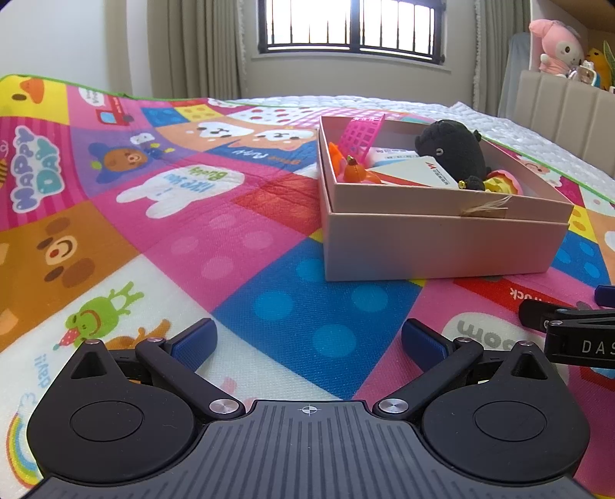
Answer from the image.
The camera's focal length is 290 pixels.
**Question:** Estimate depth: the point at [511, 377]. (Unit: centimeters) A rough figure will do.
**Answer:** About 6 centimeters.

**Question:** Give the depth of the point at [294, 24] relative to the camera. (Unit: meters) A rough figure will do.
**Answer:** It's roughly 1.53 meters from the lens.

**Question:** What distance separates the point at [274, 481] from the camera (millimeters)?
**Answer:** It's roughly 38 millimeters from the lens.

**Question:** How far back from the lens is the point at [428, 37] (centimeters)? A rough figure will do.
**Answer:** About 156 centimeters.

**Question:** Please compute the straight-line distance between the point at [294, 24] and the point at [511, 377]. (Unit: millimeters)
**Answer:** That's roughly 2207 millimeters.

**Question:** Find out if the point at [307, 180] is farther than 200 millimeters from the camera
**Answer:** Yes.

